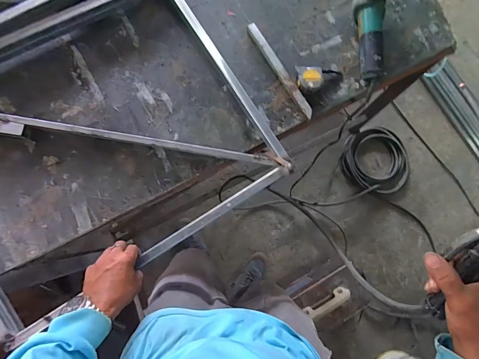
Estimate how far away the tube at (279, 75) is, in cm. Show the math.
Edges: (248, 24), (311, 117)
Actual size ~ 27.3 cm
Size in the image = sqrt((311 - 248)**2 + (117 - 24)**2) = 112 px
Focal length ~ 290 px
Depth = focal length * actual size / size in the image = 290 * 27.3 / 112 = 70.7 cm
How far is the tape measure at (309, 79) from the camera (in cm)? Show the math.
Edges: (297, 79), (324, 79)
Actual size ~ 6.5 cm
Size in the image = 324 - 297 = 27 px
Depth = focal length * actual size / size in the image = 290 * 6.5 / 27 = 69.8 cm
